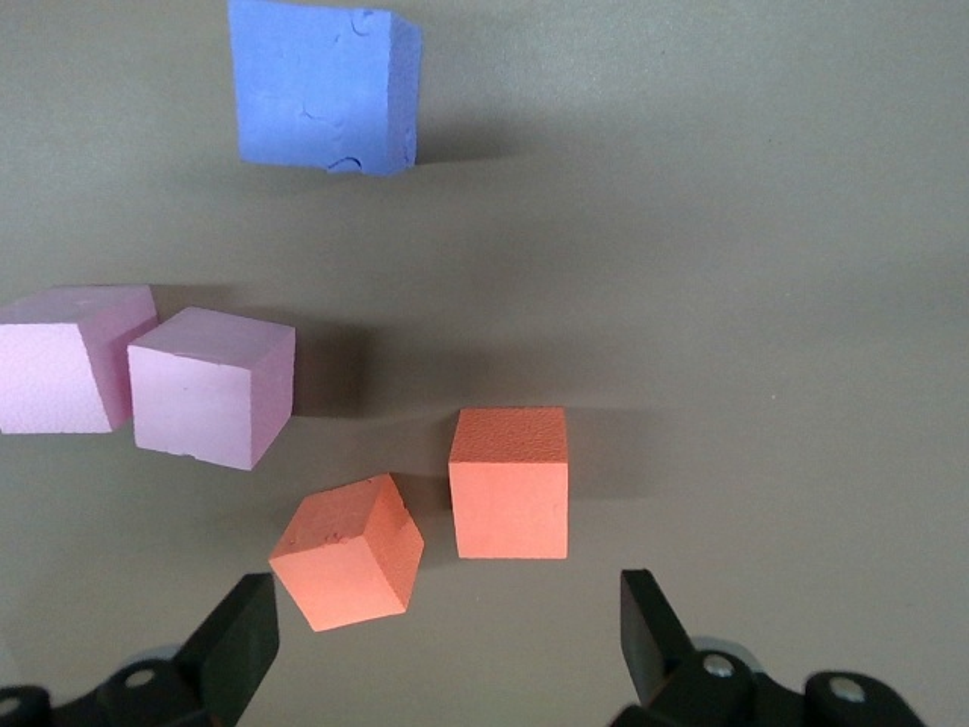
To decrease the gap between the orange block near 344,559 and the pink block near 65,336 by moving only the orange block near 344,559, do I sweep it right or left in the image?
left
Would denying that the pink block near 65,336 is to the right of the orange block near 344,559 be a mistake?
no
